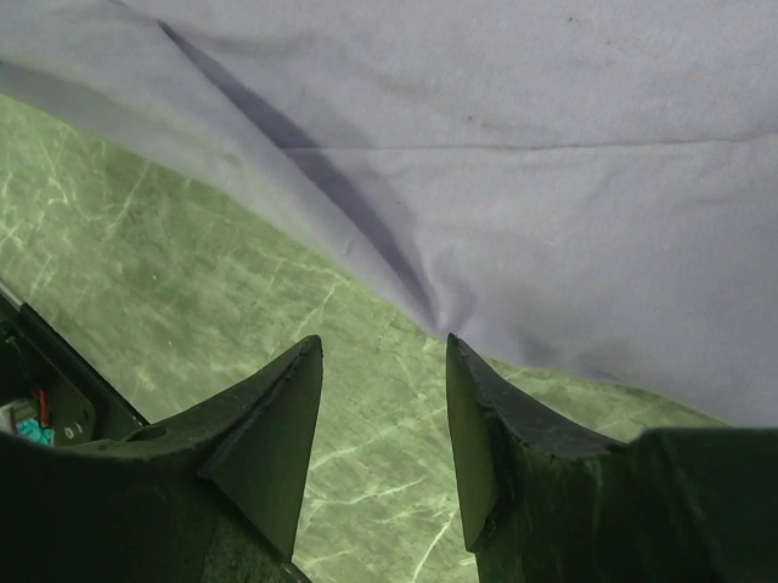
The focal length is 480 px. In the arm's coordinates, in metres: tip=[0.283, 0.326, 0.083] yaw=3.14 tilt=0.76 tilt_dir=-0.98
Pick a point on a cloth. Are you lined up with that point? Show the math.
Cloth: at (543, 175)
Spot straight below the gripper: (457, 298)
Error right in the image ≈ 0.031 m
Error up in the image ≈ 0.051 m
Image right, in the arm's axes = (cos(yaw), sin(yaw)) = (cos(3.14), sin(3.14)) = (-1.000, 0.002)
Image up, in the arm's axes = (-sin(yaw), cos(yaw)) = (-0.002, -1.000)
Move = error right × image right + error up × image up = 0.031 × (-1.000, 0.002) + 0.051 × (-0.002, -1.000) = (-0.031, -0.051) m
Target = tip + move = (0.283, 0.326) + (-0.031, -0.051) = (0.252, 0.275) m
Length of the move = √((-0.031)² + (-0.051)²) = 0.060 m
Lined up (within 0.02 m)? 0.060 ≥ 0.02, so no
